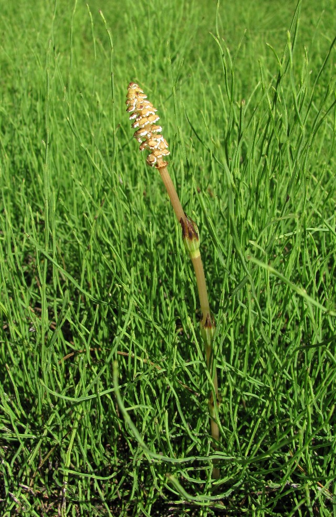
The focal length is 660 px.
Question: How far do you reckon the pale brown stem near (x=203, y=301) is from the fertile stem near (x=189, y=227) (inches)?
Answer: about 1.2 inches

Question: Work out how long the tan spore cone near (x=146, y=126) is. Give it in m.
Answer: about 0.032 metres

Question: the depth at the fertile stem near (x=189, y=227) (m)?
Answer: about 0.243 metres

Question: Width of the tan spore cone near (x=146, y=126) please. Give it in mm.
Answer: about 10 millimetres

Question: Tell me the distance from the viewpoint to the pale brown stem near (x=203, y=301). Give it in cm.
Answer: about 25.1 centimetres

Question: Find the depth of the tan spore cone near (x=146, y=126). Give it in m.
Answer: about 0.234 metres

